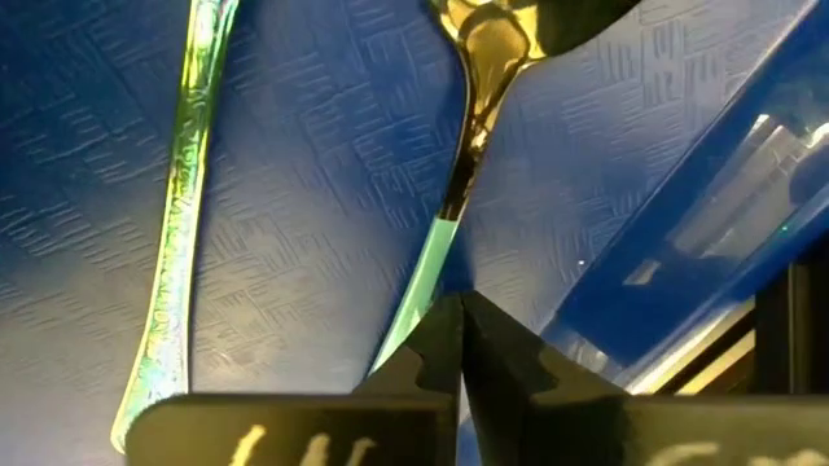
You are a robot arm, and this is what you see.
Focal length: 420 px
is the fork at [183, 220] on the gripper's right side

no

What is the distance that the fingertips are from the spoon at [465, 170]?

It's 39 millimeters.

